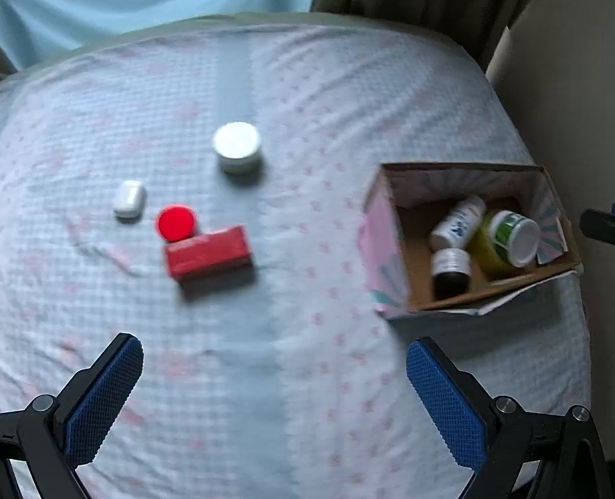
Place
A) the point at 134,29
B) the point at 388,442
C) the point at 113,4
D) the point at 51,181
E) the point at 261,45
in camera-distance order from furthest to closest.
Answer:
the point at 134,29, the point at 113,4, the point at 261,45, the point at 51,181, the point at 388,442

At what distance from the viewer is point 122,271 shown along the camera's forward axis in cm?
37.0

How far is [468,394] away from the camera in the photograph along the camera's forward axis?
0.245 feet

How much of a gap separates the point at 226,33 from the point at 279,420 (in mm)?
723

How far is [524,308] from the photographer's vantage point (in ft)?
1.342

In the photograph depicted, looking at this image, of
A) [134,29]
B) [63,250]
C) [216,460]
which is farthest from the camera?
[134,29]

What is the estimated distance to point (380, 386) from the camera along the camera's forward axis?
14.04 inches

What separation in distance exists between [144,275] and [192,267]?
83 mm

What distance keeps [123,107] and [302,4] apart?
0.665 meters

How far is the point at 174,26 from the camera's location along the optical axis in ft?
1.845

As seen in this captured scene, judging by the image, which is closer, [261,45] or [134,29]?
[261,45]

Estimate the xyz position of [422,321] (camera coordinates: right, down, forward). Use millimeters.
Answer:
(155, 94, 393)

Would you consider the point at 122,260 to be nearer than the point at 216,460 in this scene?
No

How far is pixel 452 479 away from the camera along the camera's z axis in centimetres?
30.8

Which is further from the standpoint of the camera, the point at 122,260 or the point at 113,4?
the point at 113,4

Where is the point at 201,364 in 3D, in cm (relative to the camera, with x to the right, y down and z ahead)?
(-12.5, 13.8, 34.3)

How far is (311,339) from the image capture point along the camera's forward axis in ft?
1.224

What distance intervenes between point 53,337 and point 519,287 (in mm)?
623

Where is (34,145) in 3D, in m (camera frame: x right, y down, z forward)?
(-0.527, -0.207, 0.417)

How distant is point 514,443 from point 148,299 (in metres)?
0.401

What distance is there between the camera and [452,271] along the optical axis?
1.207ft

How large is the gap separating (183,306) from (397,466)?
34.3 cm

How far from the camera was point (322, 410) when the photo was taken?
1.115 feet
